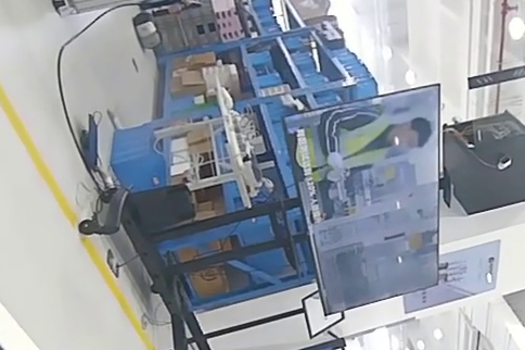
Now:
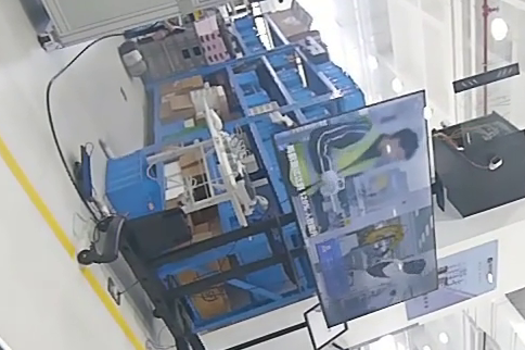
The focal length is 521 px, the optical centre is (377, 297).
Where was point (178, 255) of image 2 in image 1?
[180, 232]
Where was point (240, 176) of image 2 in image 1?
[247, 157]
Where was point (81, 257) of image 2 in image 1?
[83, 226]
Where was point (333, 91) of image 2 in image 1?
[346, 78]
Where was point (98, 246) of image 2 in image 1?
[100, 217]
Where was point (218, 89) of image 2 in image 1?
[231, 67]
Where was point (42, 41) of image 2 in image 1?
[57, 5]
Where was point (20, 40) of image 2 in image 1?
[34, 3]
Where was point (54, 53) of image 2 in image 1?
[68, 19]
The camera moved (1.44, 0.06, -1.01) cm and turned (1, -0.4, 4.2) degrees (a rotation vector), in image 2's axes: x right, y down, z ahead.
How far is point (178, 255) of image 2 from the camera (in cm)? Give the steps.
Match in image 1: (180, 232)
Lens distortion: small
Corrected for the turn = (180, 232) rotated by (-1, 0.4, -4.2) degrees = (181, 256)
Disparity in x = 181 - 178 = 3 px, too small to triangulate
Depth by eye ≈ 287.5 cm
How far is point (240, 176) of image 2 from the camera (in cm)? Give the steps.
Match in image 1: (247, 157)
Lens distortion: small
Corrected for the turn = (247, 157) rotated by (-1, 0.4, -4.2) degrees = (242, 177)
Disparity in x = 242 - 240 = 2 px, too small to triangulate
Depth by eye ≈ 310.0 cm
